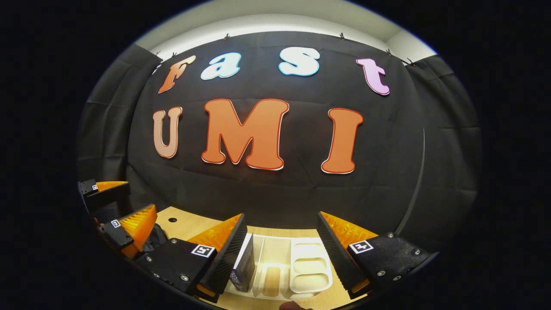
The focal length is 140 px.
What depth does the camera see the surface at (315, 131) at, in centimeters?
~53.3cm

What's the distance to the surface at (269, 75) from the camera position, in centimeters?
~51.2cm

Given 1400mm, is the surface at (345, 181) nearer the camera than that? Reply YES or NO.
YES

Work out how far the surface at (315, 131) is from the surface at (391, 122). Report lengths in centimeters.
~45.7cm

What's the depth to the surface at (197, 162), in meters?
~0.602m

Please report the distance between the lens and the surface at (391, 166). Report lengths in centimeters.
~54.3cm

